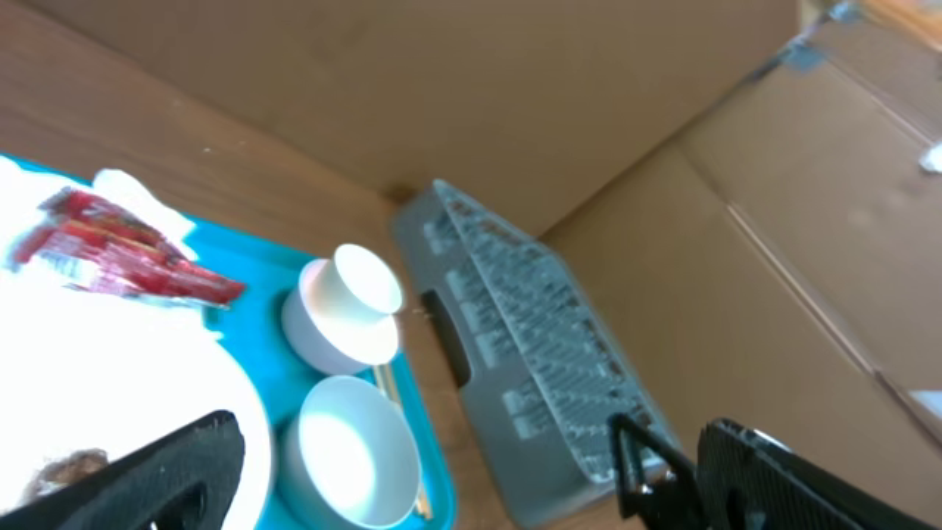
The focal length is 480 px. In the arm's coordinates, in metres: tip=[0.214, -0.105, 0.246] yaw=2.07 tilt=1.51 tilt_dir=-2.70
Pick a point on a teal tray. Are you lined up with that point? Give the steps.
Teal tray: pixel (253, 259)
Spot straight below the gripper: below the picture
Error right in the picture ≈ -0.030 m
Error up in the picture ≈ 0.338 m
Picture right, in the arm's axes = (cos(yaw), sin(yaw)) = (cos(2.07), sin(2.07)) = (-0.479, 0.878)
Picture up, in the arm's axes = (-sin(yaw), cos(yaw)) = (-0.878, -0.479)
Move = error right × picture right + error up × picture up = -0.030 × (-0.479, 0.878) + 0.338 × (-0.878, -0.479) = (-0.282, -0.188) m
New position = tip + move = (0.214, -0.105) + (-0.282, -0.188) = (-0.068, -0.293) m
Distance to move = √((-0.282)² + (-0.188)²) = 0.339 m
Lined up (within 0.02 m)? 0.339 ≥ 0.02, so no
